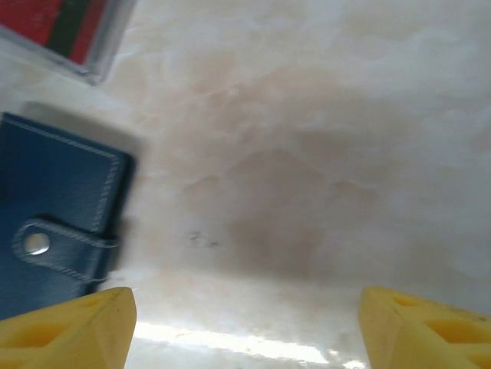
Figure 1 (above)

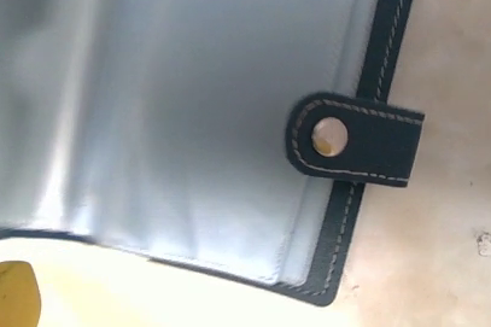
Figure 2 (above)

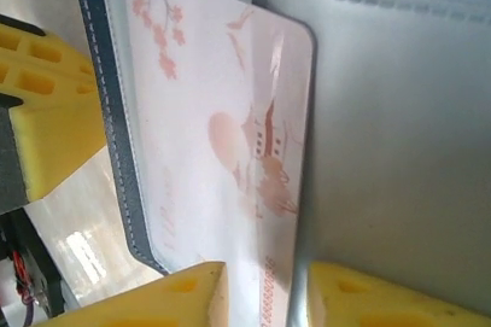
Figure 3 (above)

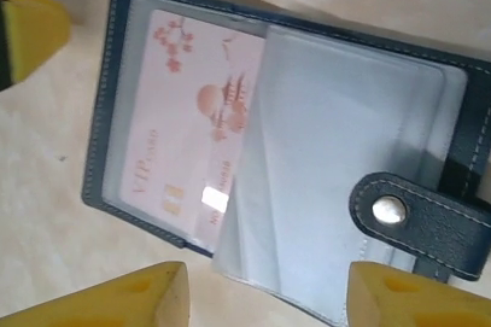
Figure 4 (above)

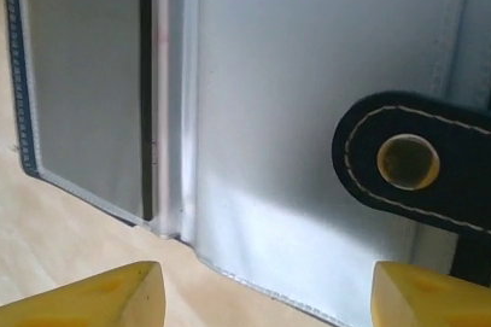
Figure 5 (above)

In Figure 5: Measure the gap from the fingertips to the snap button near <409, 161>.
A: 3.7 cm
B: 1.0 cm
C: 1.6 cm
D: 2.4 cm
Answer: A
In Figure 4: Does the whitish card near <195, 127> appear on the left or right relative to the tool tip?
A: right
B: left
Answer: B
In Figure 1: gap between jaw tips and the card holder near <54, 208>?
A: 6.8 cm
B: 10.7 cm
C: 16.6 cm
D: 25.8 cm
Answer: B
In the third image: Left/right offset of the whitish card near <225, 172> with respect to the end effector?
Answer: 0.9 cm left
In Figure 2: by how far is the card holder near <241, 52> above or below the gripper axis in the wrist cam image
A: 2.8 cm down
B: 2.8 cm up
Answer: B
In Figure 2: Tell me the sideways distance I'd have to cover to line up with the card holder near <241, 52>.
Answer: 0.7 cm left
